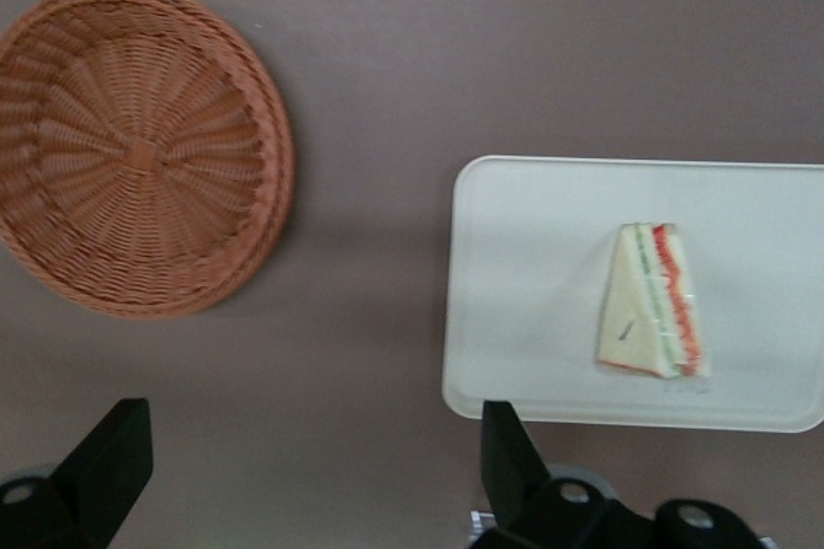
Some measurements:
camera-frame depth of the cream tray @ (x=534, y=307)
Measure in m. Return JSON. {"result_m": 0.551}
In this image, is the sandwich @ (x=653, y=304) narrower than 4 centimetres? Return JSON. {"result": false}
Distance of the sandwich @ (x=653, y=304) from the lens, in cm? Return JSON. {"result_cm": 48.2}
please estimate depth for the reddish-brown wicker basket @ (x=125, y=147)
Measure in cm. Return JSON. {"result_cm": 53.0}
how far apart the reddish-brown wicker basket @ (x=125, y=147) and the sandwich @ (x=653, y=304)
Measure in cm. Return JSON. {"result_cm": 49.6}
